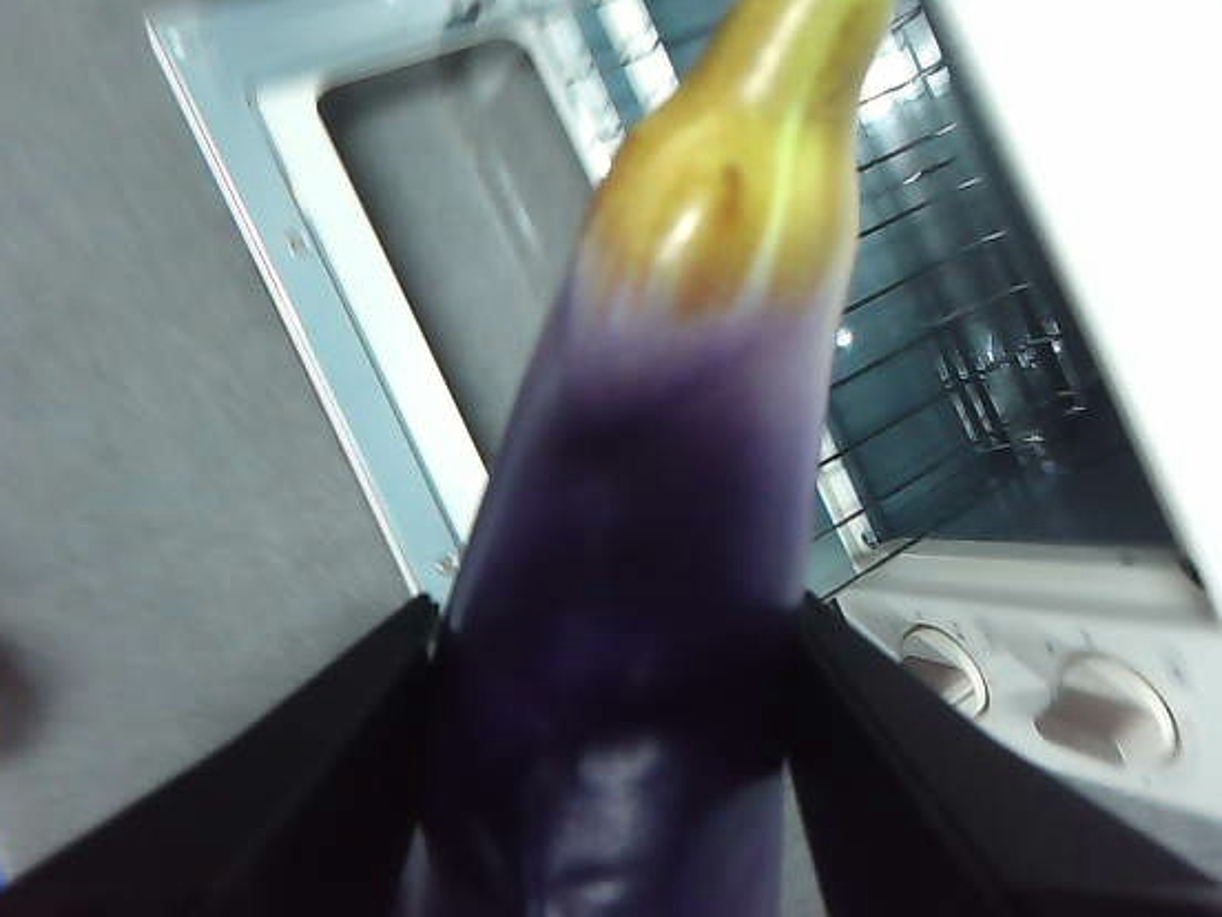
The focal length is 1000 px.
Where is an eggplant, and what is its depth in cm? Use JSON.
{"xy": [654, 519], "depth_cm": 9.1}
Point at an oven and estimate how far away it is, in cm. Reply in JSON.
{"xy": [1116, 120], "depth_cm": 25.1}
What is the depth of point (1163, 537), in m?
0.28
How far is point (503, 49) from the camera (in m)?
0.41
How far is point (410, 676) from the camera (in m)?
0.10
